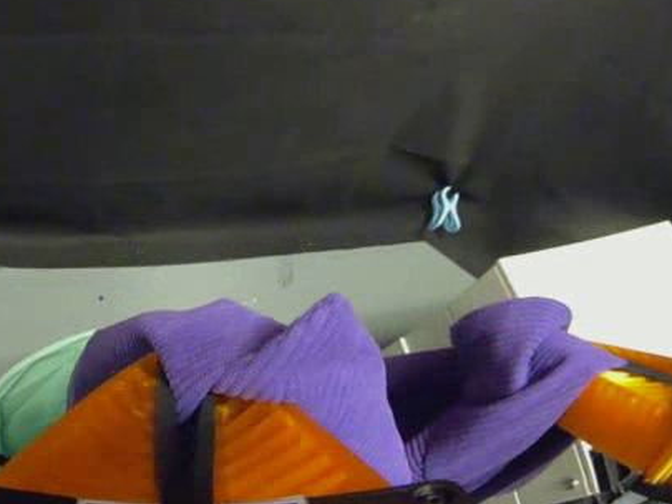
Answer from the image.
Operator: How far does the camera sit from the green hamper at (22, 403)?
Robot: Maybe 450 mm.
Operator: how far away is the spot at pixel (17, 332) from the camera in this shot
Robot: It's roughly 873 mm from the lens.
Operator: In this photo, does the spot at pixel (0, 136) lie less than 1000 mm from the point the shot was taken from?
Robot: Yes
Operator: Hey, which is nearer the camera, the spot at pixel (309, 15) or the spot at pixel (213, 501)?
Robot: Should be the spot at pixel (213, 501).
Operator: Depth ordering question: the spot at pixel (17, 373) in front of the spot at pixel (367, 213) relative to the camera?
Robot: Yes
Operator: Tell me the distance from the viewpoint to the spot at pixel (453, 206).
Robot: The spot at pixel (453, 206) sits about 1253 mm away.
